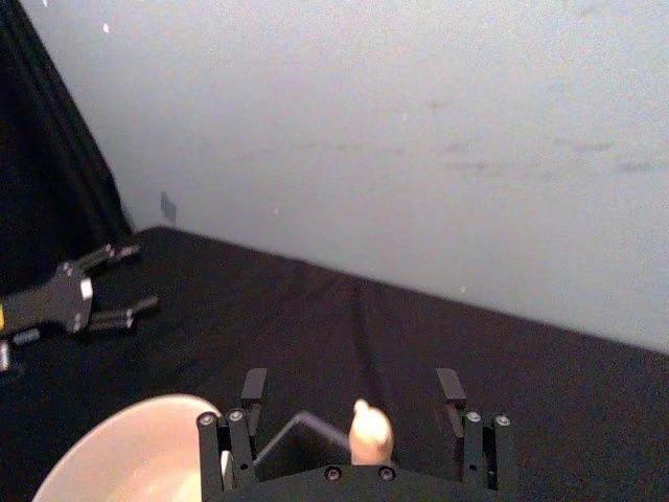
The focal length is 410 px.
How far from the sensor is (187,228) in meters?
0.824

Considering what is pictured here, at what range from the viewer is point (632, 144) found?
30.0cm

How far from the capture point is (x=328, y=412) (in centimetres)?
36.6

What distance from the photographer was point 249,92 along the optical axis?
52.3 centimetres

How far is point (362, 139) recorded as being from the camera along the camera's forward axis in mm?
450

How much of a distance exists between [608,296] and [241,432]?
366mm

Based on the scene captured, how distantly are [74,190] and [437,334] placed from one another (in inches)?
33.19

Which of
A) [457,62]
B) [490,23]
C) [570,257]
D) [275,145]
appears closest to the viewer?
[490,23]

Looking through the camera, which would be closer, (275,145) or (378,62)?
(378,62)

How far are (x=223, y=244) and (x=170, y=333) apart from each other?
237mm

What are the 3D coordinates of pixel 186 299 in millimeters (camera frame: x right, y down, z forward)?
(-209, 69, 590)

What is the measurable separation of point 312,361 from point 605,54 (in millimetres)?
358

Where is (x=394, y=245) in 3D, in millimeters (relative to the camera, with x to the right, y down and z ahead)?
(75, -7, 497)

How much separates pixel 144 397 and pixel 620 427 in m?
0.431

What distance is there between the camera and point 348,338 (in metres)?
0.446

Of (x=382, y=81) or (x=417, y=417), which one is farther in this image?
(x=382, y=81)

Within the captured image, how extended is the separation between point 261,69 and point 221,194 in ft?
0.818

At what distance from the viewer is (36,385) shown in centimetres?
48.2

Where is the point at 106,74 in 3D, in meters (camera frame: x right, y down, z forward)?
(-0.401, -0.313, 0.723)

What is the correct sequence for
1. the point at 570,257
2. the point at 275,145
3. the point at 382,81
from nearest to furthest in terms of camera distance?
the point at 570,257
the point at 382,81
the point at 275,145

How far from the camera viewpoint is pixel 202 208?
74.7 centimetres

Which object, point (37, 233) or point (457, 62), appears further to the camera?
point (37, 233)

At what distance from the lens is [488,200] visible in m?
0.393
